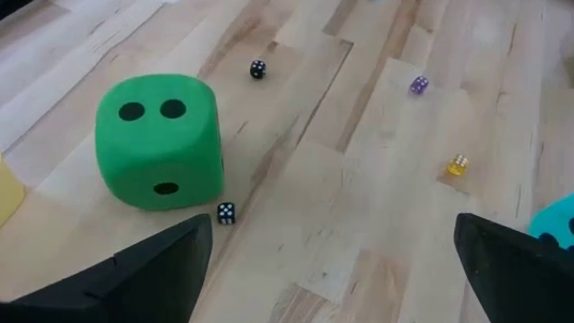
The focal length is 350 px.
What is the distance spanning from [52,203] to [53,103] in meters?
0.110

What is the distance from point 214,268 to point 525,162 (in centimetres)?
31.2

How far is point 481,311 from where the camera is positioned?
0.836 feet

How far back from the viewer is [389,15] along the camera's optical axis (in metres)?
0.446

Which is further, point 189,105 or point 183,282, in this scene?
point 189,105

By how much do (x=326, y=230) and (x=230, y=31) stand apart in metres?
0.263

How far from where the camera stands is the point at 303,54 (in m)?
0.396

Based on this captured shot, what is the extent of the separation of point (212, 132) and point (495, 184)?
26.3 cm

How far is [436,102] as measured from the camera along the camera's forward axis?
369mm

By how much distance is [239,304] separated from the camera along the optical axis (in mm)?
251

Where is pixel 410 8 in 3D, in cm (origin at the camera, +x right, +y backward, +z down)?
(16.7, -45.7, -20.6)

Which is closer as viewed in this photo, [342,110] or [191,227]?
[191,227]

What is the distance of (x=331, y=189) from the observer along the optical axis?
12.01 inches

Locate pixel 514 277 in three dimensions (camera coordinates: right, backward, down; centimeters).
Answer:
(5.4, -7.8, 2.7)

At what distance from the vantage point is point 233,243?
0.275 metres

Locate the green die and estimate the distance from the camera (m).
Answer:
[159,140], 0.229 m

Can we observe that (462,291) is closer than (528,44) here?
Yes

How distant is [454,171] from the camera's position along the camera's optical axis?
31.9 cm
